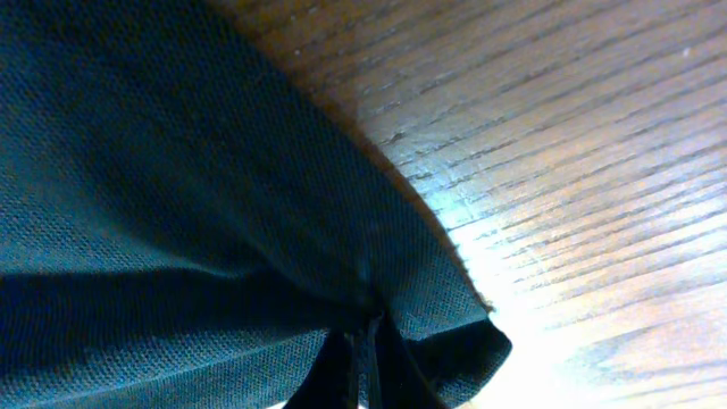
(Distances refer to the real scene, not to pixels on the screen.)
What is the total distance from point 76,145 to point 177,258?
0.096 feet

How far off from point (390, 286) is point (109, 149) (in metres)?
0.064

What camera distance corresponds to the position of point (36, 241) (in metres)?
0.073

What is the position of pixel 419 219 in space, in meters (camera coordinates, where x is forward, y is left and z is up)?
(0.078, -0.013, -0.004)

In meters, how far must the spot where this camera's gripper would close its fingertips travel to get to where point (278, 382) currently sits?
0.034

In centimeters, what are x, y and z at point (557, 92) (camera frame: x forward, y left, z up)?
(6.5, -3.5, 1.9)

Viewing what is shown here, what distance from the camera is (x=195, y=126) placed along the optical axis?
6.2 centimetres

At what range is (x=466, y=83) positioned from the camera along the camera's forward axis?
6.2cm

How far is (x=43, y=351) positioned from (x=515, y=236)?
0.112 m

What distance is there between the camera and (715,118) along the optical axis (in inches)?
2.82

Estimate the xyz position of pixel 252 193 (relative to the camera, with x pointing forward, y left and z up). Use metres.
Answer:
(0.071, 0.021, 0.002)

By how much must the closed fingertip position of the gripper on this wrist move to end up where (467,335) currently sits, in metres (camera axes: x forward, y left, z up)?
(0.013, -0.032, -0.004)

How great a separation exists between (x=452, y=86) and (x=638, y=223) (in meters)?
0.063

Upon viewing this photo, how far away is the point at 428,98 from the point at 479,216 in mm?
31

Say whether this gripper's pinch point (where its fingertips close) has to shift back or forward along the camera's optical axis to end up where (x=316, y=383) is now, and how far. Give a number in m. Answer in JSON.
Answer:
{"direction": "back", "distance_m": 0.035}

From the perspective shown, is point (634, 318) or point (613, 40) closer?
point (613, 40)

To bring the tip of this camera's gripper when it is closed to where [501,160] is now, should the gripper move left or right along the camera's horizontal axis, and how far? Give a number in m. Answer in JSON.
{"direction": "right", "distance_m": 0.028}

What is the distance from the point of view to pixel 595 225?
0.285 feet

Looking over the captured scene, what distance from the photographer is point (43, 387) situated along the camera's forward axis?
8.5cm

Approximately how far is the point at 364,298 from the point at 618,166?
0.208 ft

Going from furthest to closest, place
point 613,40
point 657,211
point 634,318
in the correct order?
point 634,318 → point 657,211 → point 613,40

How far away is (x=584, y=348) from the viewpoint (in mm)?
123

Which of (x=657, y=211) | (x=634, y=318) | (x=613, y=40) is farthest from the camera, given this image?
(x=634, y=318)

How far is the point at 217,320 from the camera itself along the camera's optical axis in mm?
87

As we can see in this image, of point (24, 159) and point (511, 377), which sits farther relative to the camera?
point (511, 377)

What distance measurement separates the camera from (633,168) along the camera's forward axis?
0.253 ft
